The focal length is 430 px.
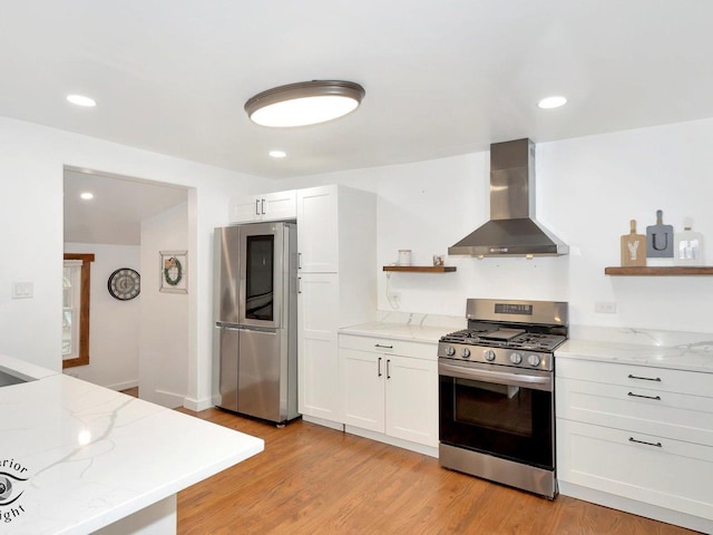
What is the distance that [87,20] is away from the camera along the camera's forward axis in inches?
66.4

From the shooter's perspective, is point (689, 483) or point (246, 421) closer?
point (689, 483)

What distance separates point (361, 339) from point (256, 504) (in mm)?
1407

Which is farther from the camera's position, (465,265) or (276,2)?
(465,265)

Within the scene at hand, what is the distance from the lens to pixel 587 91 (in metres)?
2.34

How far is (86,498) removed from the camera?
893mm

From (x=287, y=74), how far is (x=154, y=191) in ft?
9.85

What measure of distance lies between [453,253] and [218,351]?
95.1 inches

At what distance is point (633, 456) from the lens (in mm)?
2410

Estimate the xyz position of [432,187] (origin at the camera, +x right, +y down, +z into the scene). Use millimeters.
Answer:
(676, -706, 3807)

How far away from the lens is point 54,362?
9.86ft

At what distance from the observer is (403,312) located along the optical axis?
3936 millimetres

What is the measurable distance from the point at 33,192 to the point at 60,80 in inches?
42.1

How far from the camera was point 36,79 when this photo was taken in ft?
7.26

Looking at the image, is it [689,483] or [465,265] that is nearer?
[689,483]

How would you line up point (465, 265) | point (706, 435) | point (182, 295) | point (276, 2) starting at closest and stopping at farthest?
point (276, 2)
point (706, 435)
point (465, 265)
point (182, 295)

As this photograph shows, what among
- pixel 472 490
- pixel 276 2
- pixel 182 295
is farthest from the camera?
pixel 182 295

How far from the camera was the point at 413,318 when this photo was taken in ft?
12.7

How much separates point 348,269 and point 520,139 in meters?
1.70

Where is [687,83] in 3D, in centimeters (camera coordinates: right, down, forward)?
(171, -95, 222)

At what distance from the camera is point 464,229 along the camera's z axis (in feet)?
12.0

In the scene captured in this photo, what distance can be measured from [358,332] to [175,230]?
261cm

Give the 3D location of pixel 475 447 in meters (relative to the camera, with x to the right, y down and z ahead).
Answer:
(0.79, 1.20, 2.87)
